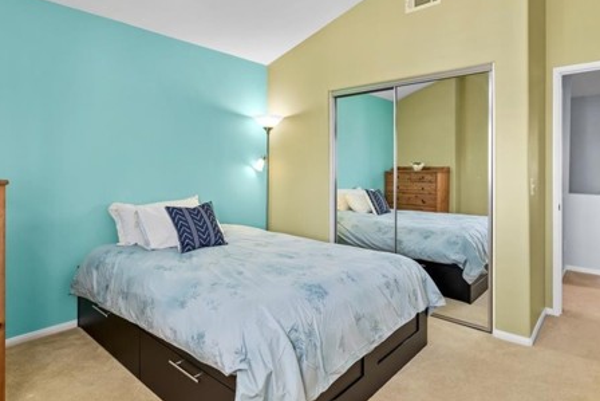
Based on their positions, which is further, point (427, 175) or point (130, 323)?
point (427, 175)

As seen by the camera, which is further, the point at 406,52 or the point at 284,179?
the point at 284,179

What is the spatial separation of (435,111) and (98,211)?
304 centimetres

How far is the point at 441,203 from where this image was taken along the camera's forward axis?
3.51 m

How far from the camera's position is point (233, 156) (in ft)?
13.8

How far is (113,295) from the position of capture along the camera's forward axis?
8.23 feet

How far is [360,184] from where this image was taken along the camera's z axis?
12.8ft

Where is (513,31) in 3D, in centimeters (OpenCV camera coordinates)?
(158, -126, 281)

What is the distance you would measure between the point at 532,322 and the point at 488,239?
669mm

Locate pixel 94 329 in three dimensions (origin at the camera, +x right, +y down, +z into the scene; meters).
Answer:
(-1.57, 0.97, 2.90)

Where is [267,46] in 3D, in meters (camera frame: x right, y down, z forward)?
(-0.37, -1.70, 4.05)

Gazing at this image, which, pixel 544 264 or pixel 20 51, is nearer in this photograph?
pixel 20 51

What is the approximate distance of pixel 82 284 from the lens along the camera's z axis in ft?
9.42

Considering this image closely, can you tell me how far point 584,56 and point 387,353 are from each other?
283 centimetres

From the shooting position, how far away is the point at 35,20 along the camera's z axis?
8.85ft

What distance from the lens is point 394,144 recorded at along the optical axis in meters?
3.59

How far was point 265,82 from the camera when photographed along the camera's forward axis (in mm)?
4551

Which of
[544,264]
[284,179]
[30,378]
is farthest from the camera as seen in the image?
[284,179]

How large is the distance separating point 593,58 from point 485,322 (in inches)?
90.4

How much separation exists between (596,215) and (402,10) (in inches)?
140

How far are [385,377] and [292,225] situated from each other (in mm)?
2253

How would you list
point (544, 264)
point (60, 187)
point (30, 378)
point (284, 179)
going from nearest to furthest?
point (30, 378) < point (60, 187) < point (544, 264) < point (284, 179)

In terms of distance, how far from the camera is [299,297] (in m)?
1.93
